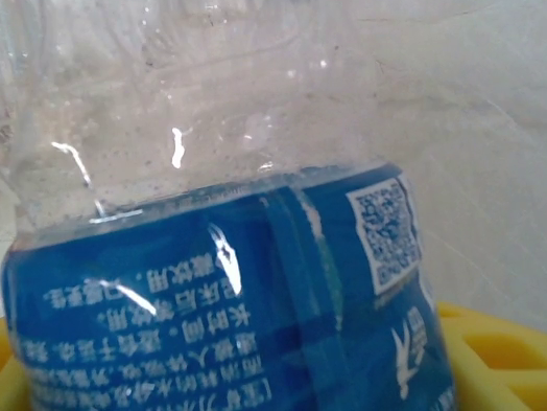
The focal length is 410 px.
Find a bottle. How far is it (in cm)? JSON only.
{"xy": [215, 253], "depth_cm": 5.4}
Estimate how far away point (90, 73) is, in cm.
20.4
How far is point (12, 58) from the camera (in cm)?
22.3
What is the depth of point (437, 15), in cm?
18.4
